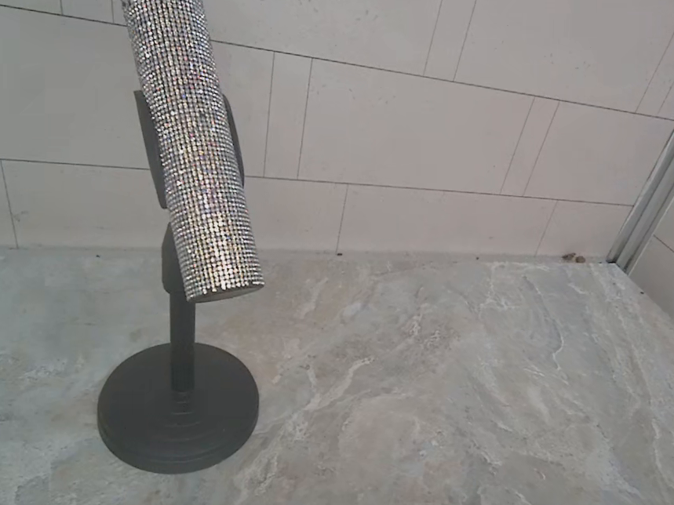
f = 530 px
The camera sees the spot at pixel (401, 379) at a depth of 46.4 cm.
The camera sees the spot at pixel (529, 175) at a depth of 64.8 cm.
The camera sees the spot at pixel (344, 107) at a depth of 55.3 cm.
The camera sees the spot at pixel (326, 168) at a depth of 58.5 cm.
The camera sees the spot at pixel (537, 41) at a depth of 55.9 cm.
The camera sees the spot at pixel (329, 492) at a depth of 36.3 cm.
